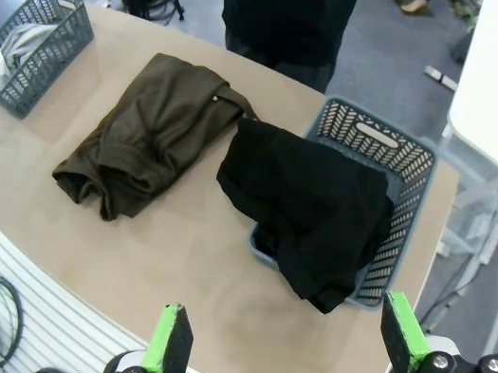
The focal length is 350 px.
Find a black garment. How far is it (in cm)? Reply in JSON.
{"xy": [306, 211], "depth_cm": 44.3}
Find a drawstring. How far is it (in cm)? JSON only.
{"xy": [236, 102], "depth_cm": 59.7}
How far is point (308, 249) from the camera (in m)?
0.433
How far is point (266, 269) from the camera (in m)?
0.595
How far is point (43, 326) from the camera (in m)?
0.616
